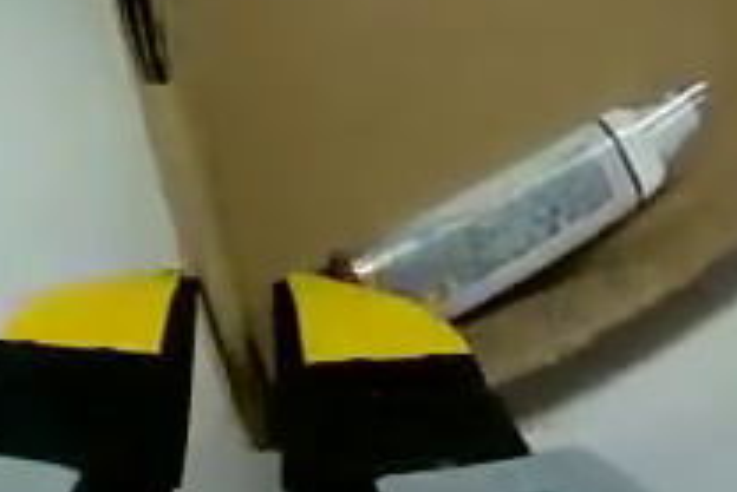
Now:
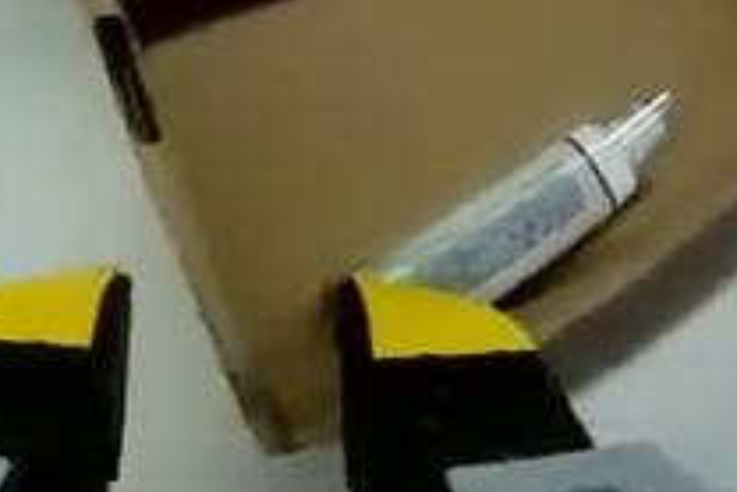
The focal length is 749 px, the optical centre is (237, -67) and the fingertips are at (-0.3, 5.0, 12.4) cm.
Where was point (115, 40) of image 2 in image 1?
out of view
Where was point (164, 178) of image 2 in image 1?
[170, 122]
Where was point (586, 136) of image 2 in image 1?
[617, 119]
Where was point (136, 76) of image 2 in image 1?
[147, 6]
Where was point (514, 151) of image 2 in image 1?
[546, 128]
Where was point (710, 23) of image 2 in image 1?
out of view
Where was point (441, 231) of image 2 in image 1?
[460, 206]
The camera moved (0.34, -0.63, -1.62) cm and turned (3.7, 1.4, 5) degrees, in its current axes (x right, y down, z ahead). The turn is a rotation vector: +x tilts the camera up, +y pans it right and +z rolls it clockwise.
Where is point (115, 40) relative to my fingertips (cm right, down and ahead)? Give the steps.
Match in image 1: out of view, so can't triangulate
Depth by eye: about 15.2 cm
Right of the camera = (x - centre x) * depth / focal length = (115 - 237) * 15.2 / 749 = -2.5 cm
Down from the camera = (y - centre y) * depth / focal length = (40 - (-67)) * 15.2 / 749 = 2.2 cm
Offset = (right, down, depth) - fingertips = (-2.5, 2.2, 15.2) - (-0.3, 5.0, 12.4) = (-2.2, -2.8, 2.8) cm
Would the fingertips close on that exact spot? no
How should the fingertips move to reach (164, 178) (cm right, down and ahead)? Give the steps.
Match in image 1: (170, 122)
Lens distortion: small
Corrected for the turn = (170, 122) rotated by (-3.7, -1.4, -5) degrees = (169, 181)
Shift in x = 169 - 164 = 5 px, too small to triangulate
Depth by eye: about 13.3 cm
Right of the camera: about -1.3 cm
Down from the camera: about 4.6 cm
Offset = (right, down, depth) - fingertips = (-1.3, 4.6, 13.3) - (-0.3, 5.0, 12.4) = (-1.0, -0.4, 0.9) cm
Would the fingertips close on that exact spot? maybe
